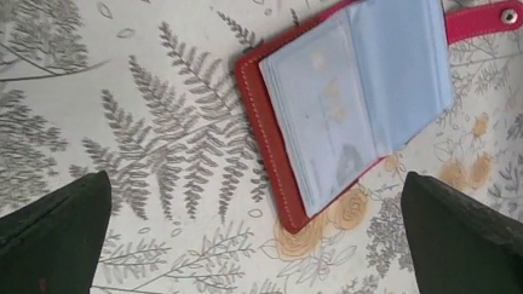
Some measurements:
**Is the gripper going to be short of the red card holder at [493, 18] even after moving 100 millimeters in the direction it points? True or false?**
True.

